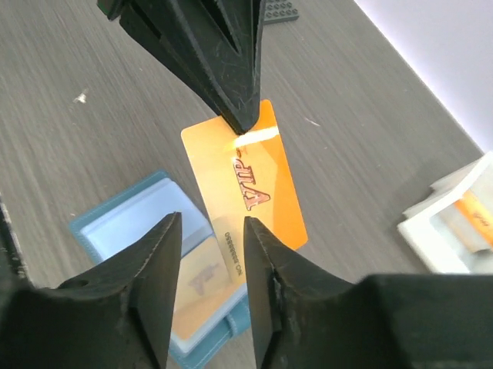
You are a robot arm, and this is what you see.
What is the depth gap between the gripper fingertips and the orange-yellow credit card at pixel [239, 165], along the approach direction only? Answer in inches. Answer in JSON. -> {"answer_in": 1.2}
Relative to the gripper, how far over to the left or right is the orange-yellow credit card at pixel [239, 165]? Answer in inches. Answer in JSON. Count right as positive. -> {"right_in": 0.6}
